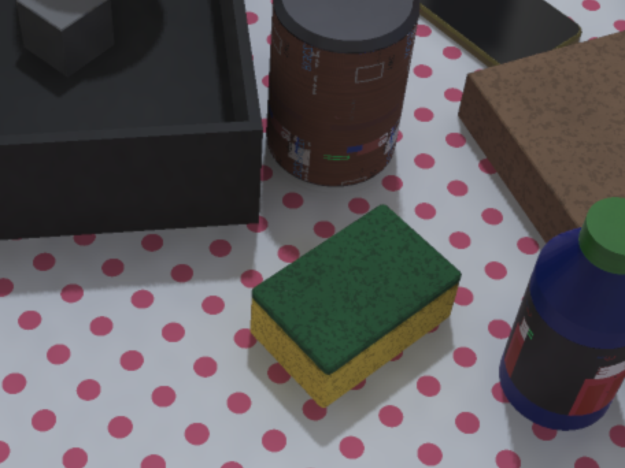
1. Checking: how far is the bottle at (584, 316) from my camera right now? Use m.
0.491
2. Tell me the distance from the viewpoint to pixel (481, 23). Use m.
0.718
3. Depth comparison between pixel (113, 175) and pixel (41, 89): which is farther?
pixel (41, 89)
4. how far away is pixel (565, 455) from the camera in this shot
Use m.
0.552
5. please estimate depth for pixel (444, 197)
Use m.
0.642
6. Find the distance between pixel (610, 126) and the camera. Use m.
0.633
